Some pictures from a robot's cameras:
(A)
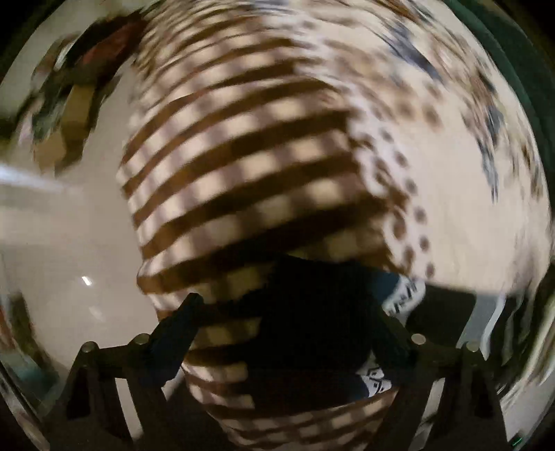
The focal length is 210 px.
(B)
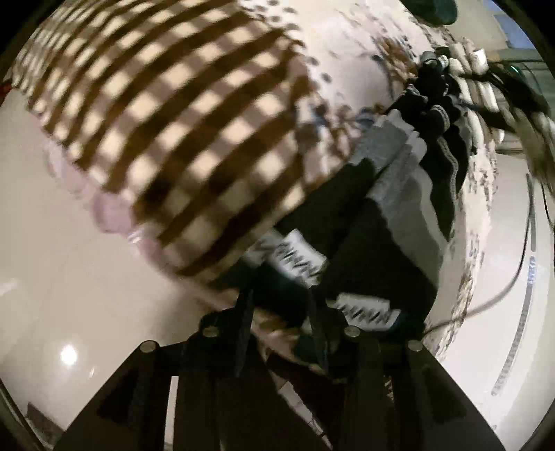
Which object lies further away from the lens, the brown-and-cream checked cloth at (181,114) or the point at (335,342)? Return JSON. {"estimate": "brown-and-cream checked cloth at (181,114)"}
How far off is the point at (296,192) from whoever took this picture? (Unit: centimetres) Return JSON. {"estimate_cm": 13.4}
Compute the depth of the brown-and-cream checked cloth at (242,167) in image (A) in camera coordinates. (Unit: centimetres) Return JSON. {"estimate_cm": 11.9}
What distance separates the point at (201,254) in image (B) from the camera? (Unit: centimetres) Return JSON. {"estimate_cm": 12.0}
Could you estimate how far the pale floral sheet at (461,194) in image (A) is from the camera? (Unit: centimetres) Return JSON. {"estimate_cm": 11.8}
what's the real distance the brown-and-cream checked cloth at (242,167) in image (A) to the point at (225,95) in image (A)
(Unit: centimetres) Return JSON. {"estimate_cm": 5.8}
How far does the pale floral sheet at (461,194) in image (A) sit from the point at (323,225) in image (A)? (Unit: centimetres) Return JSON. {"estimate_cm": 11.9}
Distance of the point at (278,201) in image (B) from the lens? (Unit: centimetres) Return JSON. {"estimate_cm": 12.9}
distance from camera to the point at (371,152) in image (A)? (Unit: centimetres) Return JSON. {"estimate_cm": 12.3}
